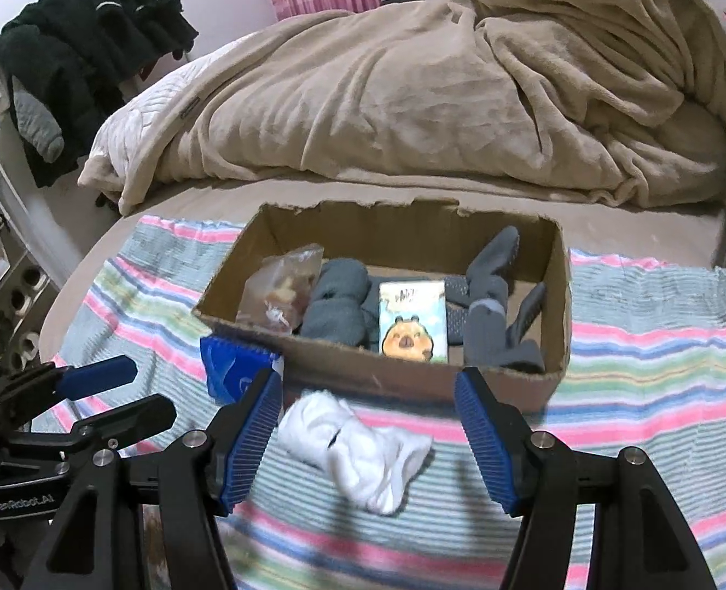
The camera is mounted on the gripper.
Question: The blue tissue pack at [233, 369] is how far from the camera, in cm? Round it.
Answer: 23 centimetres

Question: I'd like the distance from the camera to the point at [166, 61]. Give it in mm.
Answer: 1247 millimetres

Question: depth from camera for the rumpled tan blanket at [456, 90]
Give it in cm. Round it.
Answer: 34 centimetres

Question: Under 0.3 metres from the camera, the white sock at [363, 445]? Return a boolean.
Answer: true

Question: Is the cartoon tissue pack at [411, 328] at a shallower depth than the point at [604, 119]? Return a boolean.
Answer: true

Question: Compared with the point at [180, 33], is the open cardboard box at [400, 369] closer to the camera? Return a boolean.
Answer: true

